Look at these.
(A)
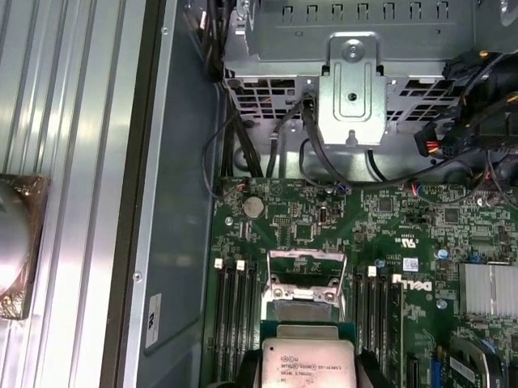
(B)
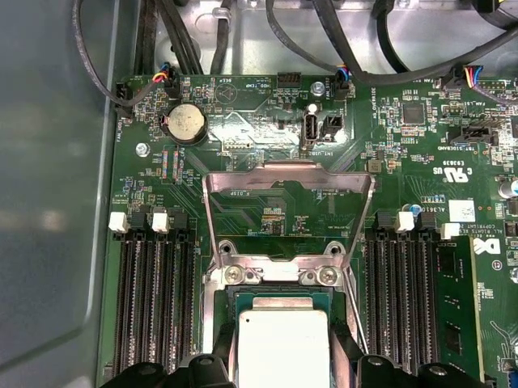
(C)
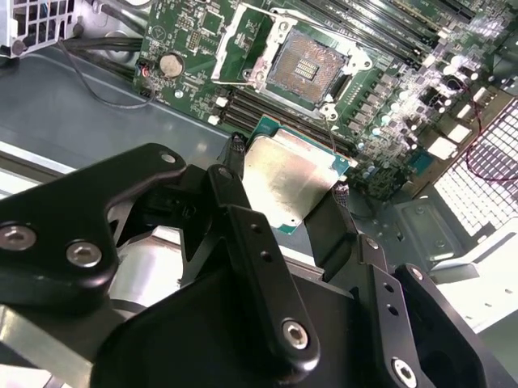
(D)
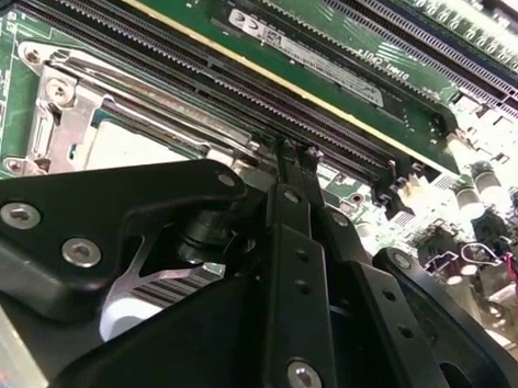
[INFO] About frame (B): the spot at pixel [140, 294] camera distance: 159 mm
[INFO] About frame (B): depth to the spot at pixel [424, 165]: 169 mm
